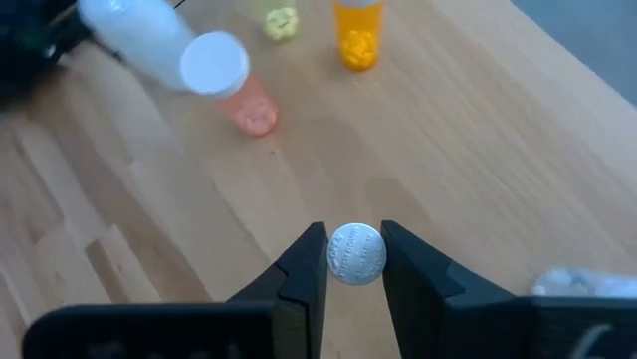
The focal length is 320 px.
Relative to the hand, does the pink-filled bottle located at (215, 59) fall on the left or right?

left

Is the fingertip distance to the white-capped bottle located at (140, 26) shorter than 9 cm? Write 1 for yes and 0 for no.

0

How far off is the orange-pill bottle located at (359, 16) from the fingertips in each gripper direction? In centimetres, please. Just the number. Count right and down and forward as positive.

(+0.4, -7.3, +5.9)

how far is the pink-filled bottle located at (215, 59) in front of gripper along the direction its pointing
In centimetres, please. Just the number.

3.8

